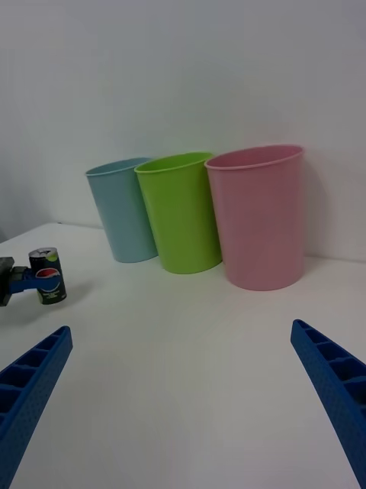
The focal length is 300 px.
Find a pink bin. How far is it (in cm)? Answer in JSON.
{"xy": [258, 206], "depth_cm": 43.2}
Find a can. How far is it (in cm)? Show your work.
Location: (41, 262)
Edges: (41, 247), (54, 303)
Apparent size = √((54 - 41)² + (303 - 247)²) = 57 px
Real size ≈ 11.3 cm
Depth = focal length × real size / apparent size = 300 × 11.3 / 57 = 59.5 cm
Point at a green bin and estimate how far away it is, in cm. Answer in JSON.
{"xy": [178, 201], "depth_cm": 52.9}
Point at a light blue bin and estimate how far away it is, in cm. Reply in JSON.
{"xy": [117, 195], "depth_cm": 62.3}
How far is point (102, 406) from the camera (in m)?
0.354
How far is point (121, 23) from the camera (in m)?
0.582
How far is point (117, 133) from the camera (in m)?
0.722
